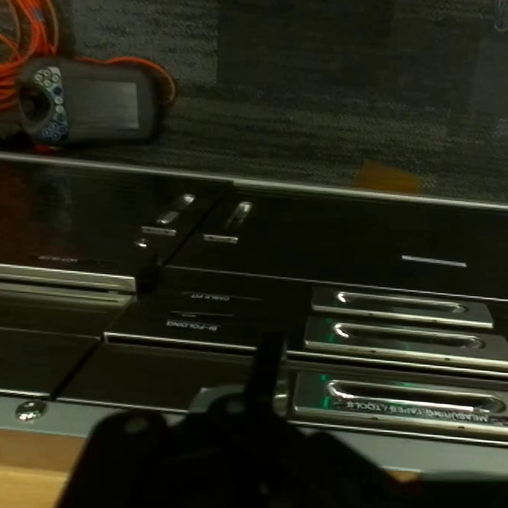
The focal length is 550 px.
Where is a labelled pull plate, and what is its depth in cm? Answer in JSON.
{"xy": [344, 303], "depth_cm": 61.9}
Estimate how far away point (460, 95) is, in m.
1.12
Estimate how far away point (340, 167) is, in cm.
119.7
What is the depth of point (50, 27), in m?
1.14
